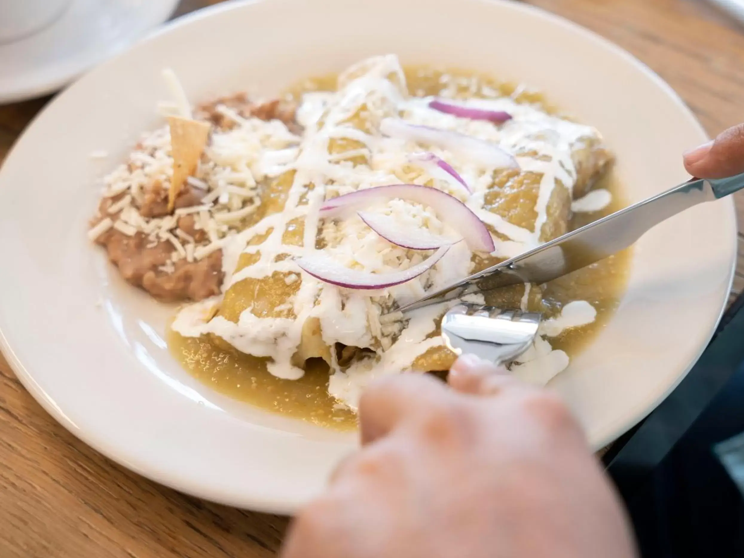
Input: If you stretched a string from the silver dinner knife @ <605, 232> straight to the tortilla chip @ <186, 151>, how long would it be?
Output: 154 mm
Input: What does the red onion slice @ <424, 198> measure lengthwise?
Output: 56 mm
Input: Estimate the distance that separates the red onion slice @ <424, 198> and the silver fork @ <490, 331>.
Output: 56 mm
